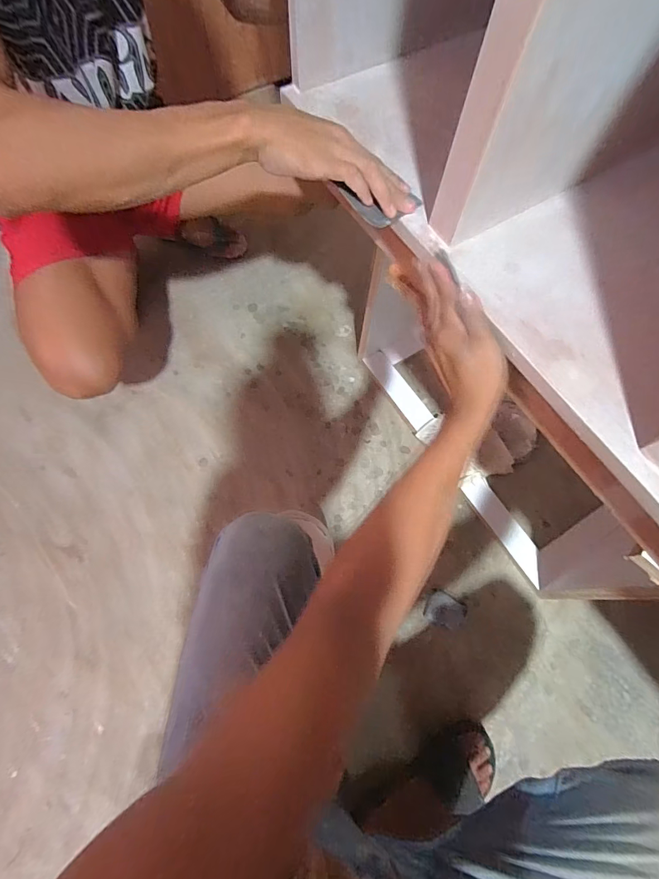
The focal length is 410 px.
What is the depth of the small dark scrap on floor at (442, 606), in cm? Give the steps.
Edge pixels: (425, 599), (464, 618)
True size ≈ 8.3 cm
Size in the image = √((464 − 425)² + (618 − 599)²) = 43 px
Distance = focal length × true size ÷ size in the image = 410 × 8.3 ÷ 43 = 79.1 cm
